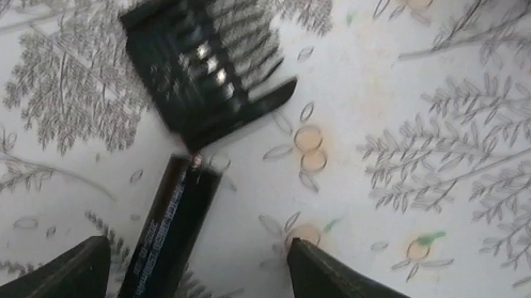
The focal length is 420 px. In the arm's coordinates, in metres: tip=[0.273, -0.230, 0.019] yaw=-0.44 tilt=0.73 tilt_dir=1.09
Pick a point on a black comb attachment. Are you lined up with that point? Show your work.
Black comb attachment: pixel (203, 48)
Spot straight below the gripper: (199, 246)
Offset right in the picture ≈ 0.001 m
Offset up in the picture ≈ 0.067 m
Picture right, in the arm's axes = (cos(yaw), sin(yaw)) = (cos(-0.44), sin(-0.44)) = (0.905, -0.426)
Picture up, in the arm's axes = (-sin(yaw), cos(yaw)) = (0.426, 0.905)
Move = offset right × picture right + offset up × picture up = 0.001 × (0.905, -0.426) + 0.067 × (0.426, 0.905) = (0.029, 0.060) m
Goal = tip + move = (0.273, -0.230) + (0.029, 0.060) = (0.302, -0.170) m
Distance to move = √(0.029² + 0.060²) = 0.067 m
Lined up (within 0.02 m)? 0.067 ≥ 0.02, so no
